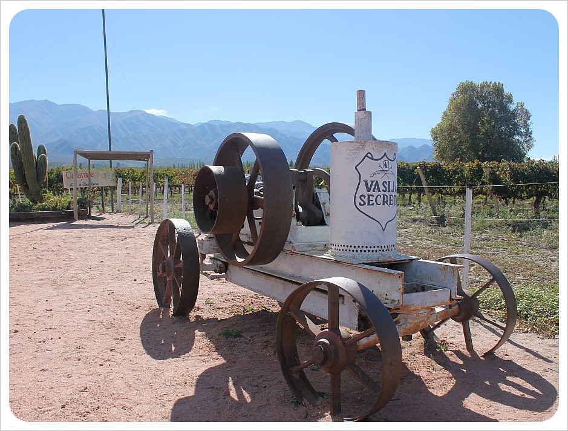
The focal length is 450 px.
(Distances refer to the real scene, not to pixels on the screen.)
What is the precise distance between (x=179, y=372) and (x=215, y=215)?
1585 mm

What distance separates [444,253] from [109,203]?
20.6 metres

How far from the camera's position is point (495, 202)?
45.0ft

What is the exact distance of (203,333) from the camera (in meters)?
4.70

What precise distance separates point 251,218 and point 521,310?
10.9 ft

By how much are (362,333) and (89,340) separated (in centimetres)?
293

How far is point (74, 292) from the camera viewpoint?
243 inches

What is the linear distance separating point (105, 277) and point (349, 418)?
5.21m

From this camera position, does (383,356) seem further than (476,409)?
No

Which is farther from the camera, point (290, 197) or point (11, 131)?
point (11, 131)

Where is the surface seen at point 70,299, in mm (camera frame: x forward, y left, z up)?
(5820, 2756, -1081)

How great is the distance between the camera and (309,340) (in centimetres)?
457

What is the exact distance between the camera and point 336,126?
4.67m

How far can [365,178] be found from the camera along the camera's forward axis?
138 inches

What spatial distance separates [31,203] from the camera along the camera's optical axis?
16047mm

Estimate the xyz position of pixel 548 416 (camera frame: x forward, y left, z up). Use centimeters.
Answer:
(316, -185, -141)

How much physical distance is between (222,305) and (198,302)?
0.35 metres

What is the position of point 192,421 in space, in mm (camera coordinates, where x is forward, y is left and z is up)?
(3004, 612, -1368)

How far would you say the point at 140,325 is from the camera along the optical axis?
4.95 metres

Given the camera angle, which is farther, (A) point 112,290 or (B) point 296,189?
(A) point 112,290

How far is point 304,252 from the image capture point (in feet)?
12.9

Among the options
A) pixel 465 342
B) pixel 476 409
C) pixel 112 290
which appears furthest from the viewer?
pixel 112 290

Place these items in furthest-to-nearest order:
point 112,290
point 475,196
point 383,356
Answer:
1. point 475,196
2. point 112,290
3. point 383,356
